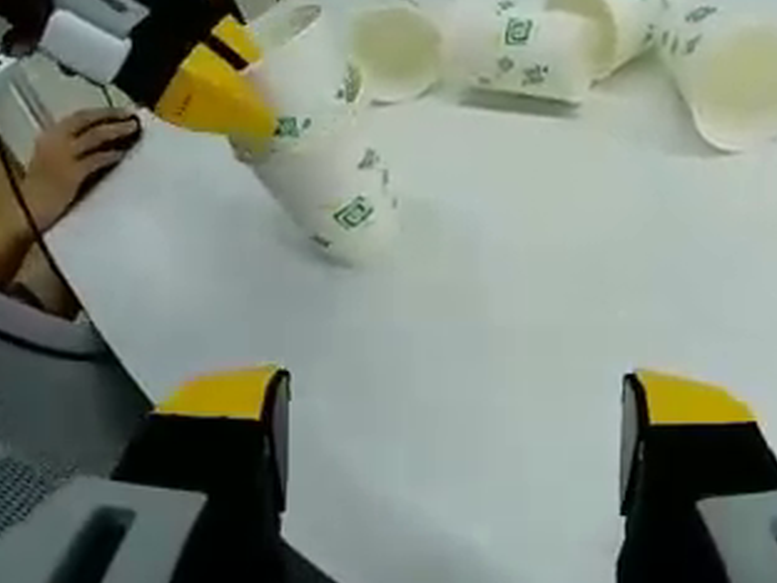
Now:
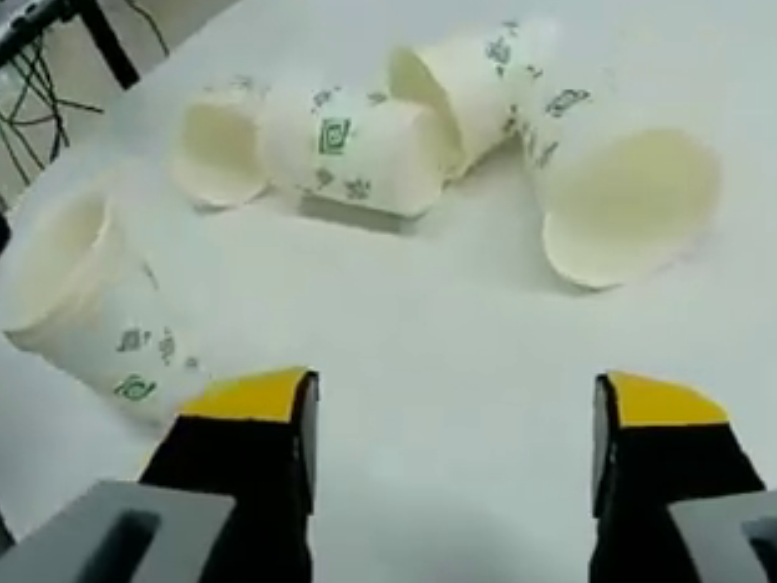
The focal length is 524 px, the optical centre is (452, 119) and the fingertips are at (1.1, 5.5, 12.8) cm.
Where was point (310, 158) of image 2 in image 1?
[495, 49]
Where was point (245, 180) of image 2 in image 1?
[414, 79]
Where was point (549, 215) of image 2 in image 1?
[695, 90]
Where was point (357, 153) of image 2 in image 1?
[538, 45]
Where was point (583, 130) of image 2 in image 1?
[720, 26]
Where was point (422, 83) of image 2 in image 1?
out of view
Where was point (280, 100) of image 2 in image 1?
[462, 7]
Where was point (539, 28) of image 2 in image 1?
out of view
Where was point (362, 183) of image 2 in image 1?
[540, 69]
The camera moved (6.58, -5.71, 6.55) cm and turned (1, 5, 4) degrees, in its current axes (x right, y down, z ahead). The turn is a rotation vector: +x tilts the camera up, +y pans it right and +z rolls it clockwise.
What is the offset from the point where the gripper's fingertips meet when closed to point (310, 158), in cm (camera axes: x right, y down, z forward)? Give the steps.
In image 1: (495, 49)
Lens distortion: small
With the camera's turn undone = (495, 49) rotated by (-1, -5, -4) degrees = (445, 57)
Disparity in x = 445 - 310 = 135 px
Pixels from centre = 445 - 452 = -7 px
Depth = (focal length * move right - pixels from centre * move ahead) / disparity = (524 * 6.58 - (-7) * 6.55) / 135 = (3447.92 - (-45.85)) / 135 = 3493.77 / 135 = 25.9 cm
Right of the camera ≈ -7.2 cm
Down from the camera ≈ 2.0 cm
Offset = (right, down, depth) - fingertips = (-7.2, 2.0, 25.9) - (1.1, 5.5, 12.8) = (-8.3, -3.5, 13.1) cm
Would the fingertips close on that exact spot? no
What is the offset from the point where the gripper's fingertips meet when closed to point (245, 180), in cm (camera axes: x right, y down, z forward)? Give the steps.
In image 1: (414, 79)
Lens distortion: too large to triangulate
Estimated depth ≈ 31.3 cm
Right of the camera ≈ -13.1 cm
Down from the camera ≈ 3.9 cm
Offset = (right, down, depth) - fingertips = (-13.1, 3.9, 31.3) - (1.1, 5.5, 12.8) = (-14.2, -1.6, 18.5) cm
Would the fingertips close on that exact spot? no
